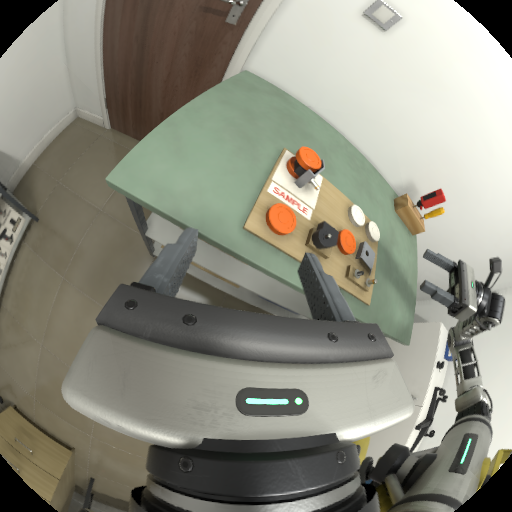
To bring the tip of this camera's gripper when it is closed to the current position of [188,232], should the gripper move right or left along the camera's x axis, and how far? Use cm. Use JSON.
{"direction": "left", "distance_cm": 4.4}

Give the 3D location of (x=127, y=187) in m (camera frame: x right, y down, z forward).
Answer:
(-0.216, -0.115, 0.264)

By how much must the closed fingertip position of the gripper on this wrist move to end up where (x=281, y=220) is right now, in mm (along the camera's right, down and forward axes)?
(50, -60, 193)

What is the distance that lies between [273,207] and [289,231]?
52 millimetres

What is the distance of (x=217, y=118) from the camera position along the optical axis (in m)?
0.37

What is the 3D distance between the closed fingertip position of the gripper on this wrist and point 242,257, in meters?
0.18

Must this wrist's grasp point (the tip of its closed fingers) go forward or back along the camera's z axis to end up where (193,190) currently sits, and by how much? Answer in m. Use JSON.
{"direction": "forward", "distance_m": 0.161}

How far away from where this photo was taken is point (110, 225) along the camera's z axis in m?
0.88

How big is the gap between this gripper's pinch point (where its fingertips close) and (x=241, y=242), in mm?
182

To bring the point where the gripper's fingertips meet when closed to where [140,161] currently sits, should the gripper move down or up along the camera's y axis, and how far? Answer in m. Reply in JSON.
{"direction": "up", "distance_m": 0.167}

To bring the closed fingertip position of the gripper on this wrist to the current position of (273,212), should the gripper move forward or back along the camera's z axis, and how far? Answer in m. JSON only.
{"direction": "forward", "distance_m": 0.190}

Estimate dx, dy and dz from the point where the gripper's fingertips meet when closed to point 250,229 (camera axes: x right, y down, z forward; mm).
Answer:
(-5, -42, 181)

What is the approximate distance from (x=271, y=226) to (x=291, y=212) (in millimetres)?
54

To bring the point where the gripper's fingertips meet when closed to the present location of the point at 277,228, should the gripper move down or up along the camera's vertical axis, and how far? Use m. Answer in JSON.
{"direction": "up", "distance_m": 0.045}

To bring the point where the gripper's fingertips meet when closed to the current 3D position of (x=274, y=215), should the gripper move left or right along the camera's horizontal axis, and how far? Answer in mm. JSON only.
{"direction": "right", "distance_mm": 37}

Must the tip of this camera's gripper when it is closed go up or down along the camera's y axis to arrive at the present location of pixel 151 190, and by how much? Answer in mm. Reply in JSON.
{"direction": "up", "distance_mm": 106}

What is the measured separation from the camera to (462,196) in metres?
0.50

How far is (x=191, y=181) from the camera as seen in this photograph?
31.5cm

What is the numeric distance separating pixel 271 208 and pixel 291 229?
5.3 cm

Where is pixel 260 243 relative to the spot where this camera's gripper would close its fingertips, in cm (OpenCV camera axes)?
(1.2, -1.9, 19.4)
